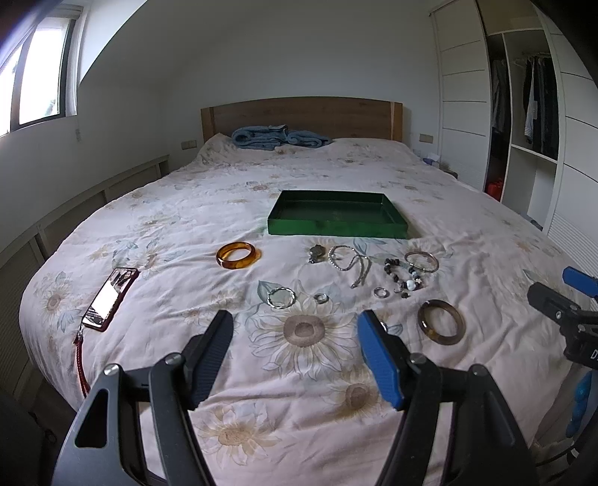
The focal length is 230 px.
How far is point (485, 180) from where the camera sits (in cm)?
132.0

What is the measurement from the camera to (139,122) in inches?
54.41

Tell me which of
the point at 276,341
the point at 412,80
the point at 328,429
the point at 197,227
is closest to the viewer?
the point at 328,429

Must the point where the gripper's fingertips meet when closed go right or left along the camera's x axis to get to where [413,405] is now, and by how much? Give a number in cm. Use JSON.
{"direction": "right", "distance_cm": 3.5}

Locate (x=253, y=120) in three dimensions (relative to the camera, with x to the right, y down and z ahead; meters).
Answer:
(-0.375, -1.171, 1.783)

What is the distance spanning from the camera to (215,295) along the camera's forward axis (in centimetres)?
33.5

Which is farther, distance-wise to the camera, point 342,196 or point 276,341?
point 342,196

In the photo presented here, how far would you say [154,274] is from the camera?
0.382 meters

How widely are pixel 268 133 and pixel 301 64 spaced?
83.4cm

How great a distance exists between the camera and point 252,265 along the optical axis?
0.399 metres

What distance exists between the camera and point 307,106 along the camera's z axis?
1.726 m

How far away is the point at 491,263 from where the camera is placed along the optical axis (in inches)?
14.03

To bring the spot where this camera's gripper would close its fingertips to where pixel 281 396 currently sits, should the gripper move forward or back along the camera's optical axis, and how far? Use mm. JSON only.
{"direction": "forward", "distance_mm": 72}

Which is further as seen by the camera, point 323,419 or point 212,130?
point 212,130

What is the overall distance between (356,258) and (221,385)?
30.0 cm

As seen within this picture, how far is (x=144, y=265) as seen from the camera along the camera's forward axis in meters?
0.405

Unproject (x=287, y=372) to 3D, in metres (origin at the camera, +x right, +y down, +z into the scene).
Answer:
(-0.009, 0.132, 0.228)

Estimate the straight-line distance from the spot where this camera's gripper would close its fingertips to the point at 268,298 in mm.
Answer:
205

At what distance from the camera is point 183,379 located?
0.065m

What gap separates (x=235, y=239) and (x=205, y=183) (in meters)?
0.613

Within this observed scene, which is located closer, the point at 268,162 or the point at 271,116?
the point at 268,162

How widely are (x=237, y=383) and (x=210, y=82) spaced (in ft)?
7.665

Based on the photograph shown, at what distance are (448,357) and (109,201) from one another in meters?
1.888

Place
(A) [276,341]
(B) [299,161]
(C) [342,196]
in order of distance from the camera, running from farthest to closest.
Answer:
(B) [299,161], (C) [342,196], (A) [276,341]

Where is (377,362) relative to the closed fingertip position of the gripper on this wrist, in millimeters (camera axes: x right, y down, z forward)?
(35, 12, -46)

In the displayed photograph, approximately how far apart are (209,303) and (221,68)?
223.8 centimetres

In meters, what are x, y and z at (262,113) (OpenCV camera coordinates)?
(-0.297, -1.228, 1.755)
